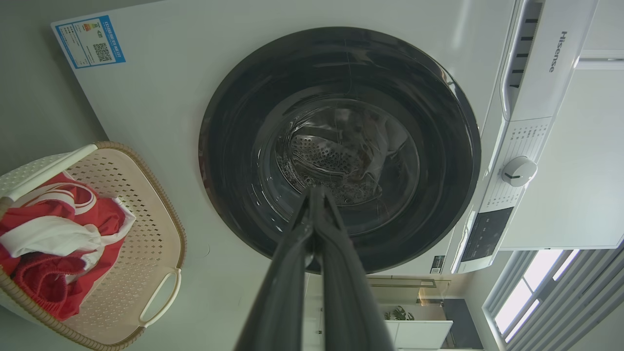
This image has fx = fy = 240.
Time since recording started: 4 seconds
Hey, which is nearer the camera, the basket seen at column 146, row 243 or the surface at column 210, row 87?

the surface at column 210, row 87

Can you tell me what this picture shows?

A tilted view of a white Hisense front-loading washing machine with a dark round door, beside a beige basket of red and white clothes, with a dark gripper reaching in from the bottom.

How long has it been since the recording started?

It has been 4 seconds since the recording started.

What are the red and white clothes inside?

The red and white clothes are in a beige laundry basket.

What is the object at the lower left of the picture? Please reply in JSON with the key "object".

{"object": "laundry basket"}

